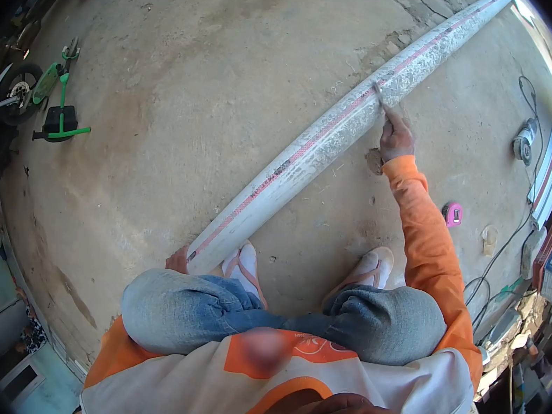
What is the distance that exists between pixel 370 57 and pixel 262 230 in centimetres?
54.6

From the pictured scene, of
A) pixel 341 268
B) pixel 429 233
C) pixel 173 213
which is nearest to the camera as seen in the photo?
pixel 429 233

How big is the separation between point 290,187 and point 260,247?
0.201 m

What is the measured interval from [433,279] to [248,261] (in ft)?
1.363

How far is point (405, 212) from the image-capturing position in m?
0.321

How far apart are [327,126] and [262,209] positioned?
0.213m

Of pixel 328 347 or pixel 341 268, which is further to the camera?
pixel 341 268

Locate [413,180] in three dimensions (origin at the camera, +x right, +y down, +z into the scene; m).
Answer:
(0.234, -0.047, 0.312)

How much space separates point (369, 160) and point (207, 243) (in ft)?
1.401

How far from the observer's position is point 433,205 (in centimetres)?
29.7

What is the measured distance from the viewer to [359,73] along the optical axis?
0.437 metres

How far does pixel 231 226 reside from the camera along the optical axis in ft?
1.480

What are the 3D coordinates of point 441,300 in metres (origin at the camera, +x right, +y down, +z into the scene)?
(0.213, 0.119, 0.196)

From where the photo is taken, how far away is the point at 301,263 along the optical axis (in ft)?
1.772

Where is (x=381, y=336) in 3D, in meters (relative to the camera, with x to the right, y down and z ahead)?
(0.100, 0.122, 0.159)

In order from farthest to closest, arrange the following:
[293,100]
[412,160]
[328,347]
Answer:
[293,100]
[412,160]
[328,347]

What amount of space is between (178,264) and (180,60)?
596mm

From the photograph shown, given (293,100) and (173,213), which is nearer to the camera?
(293,100)

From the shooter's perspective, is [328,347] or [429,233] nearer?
[328,347]

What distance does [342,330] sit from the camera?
0.211 meters

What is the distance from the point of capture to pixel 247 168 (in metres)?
0.526

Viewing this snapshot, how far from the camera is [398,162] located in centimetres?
32.5

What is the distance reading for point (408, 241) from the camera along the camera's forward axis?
31.9cm
